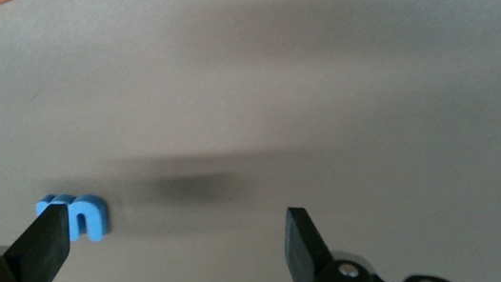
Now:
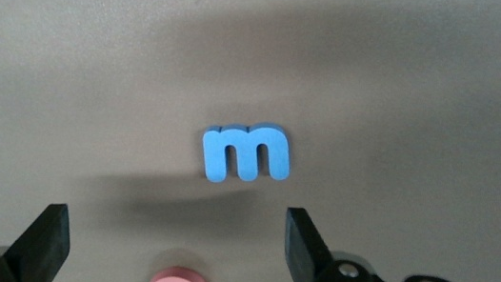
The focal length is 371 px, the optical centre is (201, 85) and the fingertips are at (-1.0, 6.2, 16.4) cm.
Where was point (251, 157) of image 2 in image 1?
[73, 223]
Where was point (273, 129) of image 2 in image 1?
[88, 202]
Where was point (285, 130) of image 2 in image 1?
[100, 201]
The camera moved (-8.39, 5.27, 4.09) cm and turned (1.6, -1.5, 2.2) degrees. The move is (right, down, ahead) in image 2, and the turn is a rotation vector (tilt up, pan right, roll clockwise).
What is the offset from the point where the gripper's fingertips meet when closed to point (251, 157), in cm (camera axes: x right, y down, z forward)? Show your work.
In image 1: (73, 223)
Lens distortion: small
With the camera's turn undone = (73, 223) rotated by (-1.6, 1.5, -2.2) degrees = (88, 238)
Shift in x = 88 − 251 = -163 px
Pixels from centre = 88 − 201 = -113 px
Depth = (focal length × move right − pixels from centre × move ahead) / shift = (371 × (-8.39) − (-113) × 4.09) / (-163) = (-3112.69 − (-462.17)) / (-163) = -2650.52 / (-163) = 16.3 cm
Right of the camera = (x − centre x) × depth / focal length = (251 − 201) × 16.3 / 371 = 2.2 cm
Down from the camera = (y − centre y) × depth / focal length = (157 − 85) × 16.3 / 371 = 3.2 cm
From the fingertips = (right, down, depth) − fingertips = (2.2, 3.2, 16.3) − (-1.0, 6.2, 16.4) = (3.2, -3.0, -0.1) cm
Between the fingers? no
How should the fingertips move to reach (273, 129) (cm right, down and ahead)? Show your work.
In image 1: (88, 202)
Lens distortion: small
With the camera's turn undone = (88, 202) rotated by (-1.6, 1.5, -2.2) degrees = (102, 217)
Shift in x = 102 − 273 = -171 px
Pixels from centre = 102 − 201 = -99 px
Depth = (focal length × move right − pixels from centre × move ahead) / shift = (371 × (-8.39) − (-99) × 4.09) / (-171) = (-3112.69 − (-404.91)) / (-171) = -2707.78 / (-171) = 15.8 cm
Right of the camera = (x − centre x) × depth / focal length = (273 − 201) × 15.8 / 371 = 3.1 cm
Down from the camera = (y − centre y) × depth / focal length = (129 − 85) × 15.8 / 371 = 1.9 cm
From the fingertips = (right, down, depth) − fingertips = (3.1, 1.9, 15.8) − (-1.0, 6.2, 16.4) = (4.1, -4.3, -0.6) cm
Between the fingers? no
